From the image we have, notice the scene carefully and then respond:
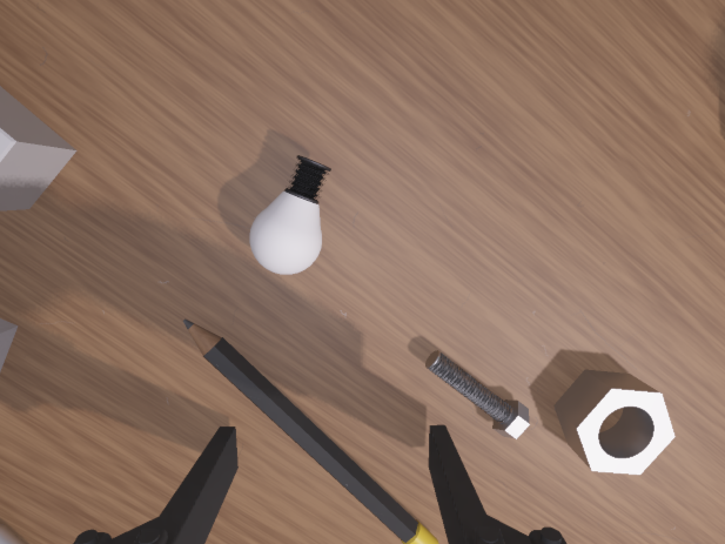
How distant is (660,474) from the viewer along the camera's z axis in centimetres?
18.0

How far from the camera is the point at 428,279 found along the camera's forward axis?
0.518ft

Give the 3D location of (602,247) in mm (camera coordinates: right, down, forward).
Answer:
(88, -9, 160)

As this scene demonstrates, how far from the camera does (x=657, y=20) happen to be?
0.480 ft

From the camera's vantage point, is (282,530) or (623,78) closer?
(623,78)

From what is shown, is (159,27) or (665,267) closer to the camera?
(159,27)

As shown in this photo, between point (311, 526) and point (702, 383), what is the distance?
0.17 metres

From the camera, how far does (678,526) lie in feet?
0.61

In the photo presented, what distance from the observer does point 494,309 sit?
0.16 metres

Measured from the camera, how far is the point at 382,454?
0.17 m

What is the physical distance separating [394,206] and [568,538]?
6.21 inches

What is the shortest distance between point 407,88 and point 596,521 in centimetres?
18.9

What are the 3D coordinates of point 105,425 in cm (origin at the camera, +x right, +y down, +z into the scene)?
(-9.6, 5.7, 16.1)

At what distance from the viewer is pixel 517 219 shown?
156 mm

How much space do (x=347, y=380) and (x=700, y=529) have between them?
6.57 inches

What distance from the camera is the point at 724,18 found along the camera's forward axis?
14.8cm

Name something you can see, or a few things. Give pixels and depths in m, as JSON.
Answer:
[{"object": "nut", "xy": [626, 434], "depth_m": 0.167}, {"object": "bolt", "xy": [502, 411], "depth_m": 0.159}, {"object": "bulb", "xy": [291, 223], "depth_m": 0.130}, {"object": "pencil", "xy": [313, 440], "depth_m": 0.157}]

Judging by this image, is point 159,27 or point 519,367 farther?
point 519,367
